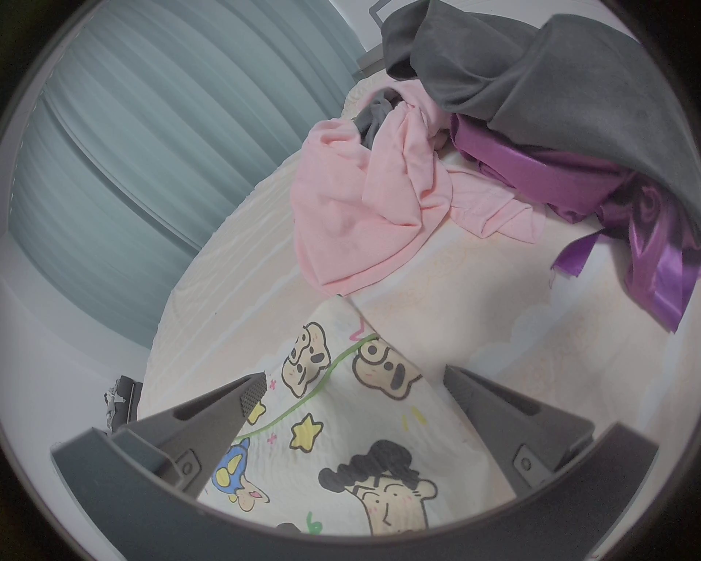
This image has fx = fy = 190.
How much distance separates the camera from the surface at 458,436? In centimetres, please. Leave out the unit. 5.6
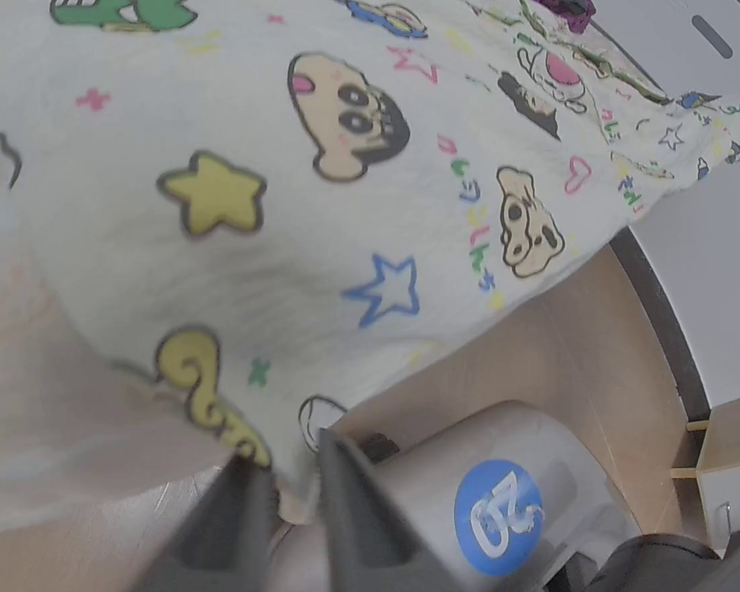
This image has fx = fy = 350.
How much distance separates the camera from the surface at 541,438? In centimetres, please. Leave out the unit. 33.4
